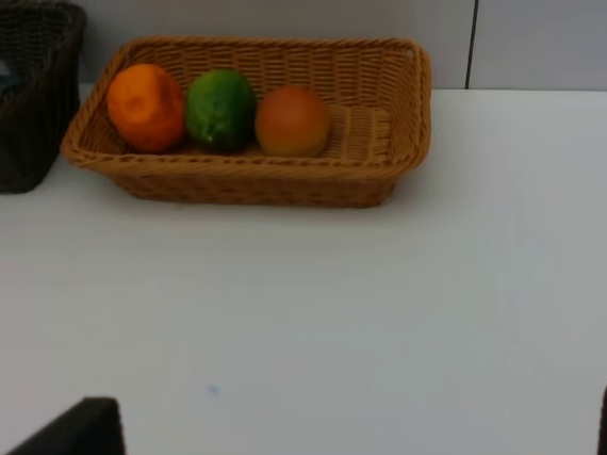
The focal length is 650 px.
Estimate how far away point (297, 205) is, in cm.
54.8
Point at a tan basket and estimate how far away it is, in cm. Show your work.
Pixel: (267, 187)
Opposite edges: (73, 120), (431, 123)
Span in the image = √((431 − 73)² + (123 − 120)²) = 358 px
True span ≈ 29.1 cm
Depth = focal length × true span / span in the image = 650 × 29.1 / 358 = 52.8 cm
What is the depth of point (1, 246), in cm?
53.3
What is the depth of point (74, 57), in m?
0.57
